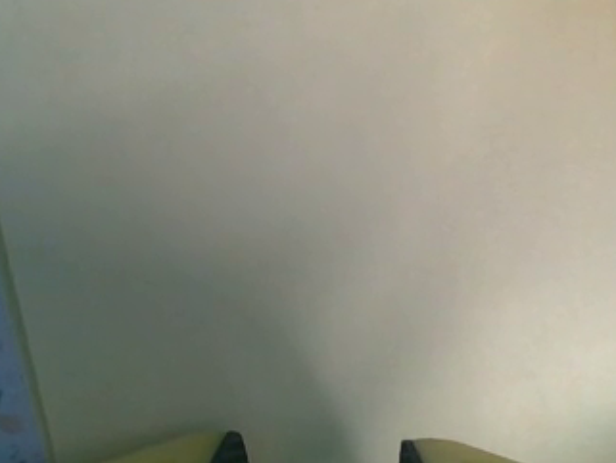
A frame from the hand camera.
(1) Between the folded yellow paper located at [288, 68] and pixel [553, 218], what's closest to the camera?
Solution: the folded yellow paper located at [288, 68]
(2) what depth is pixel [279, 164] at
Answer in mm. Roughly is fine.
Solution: roughly 96 millimeters
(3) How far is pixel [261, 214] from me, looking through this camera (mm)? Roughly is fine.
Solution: roughly 95 millimeters
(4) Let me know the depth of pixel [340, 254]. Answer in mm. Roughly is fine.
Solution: roughly 100 millimeters
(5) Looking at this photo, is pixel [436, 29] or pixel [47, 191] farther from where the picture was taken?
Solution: pixel [436, 29]
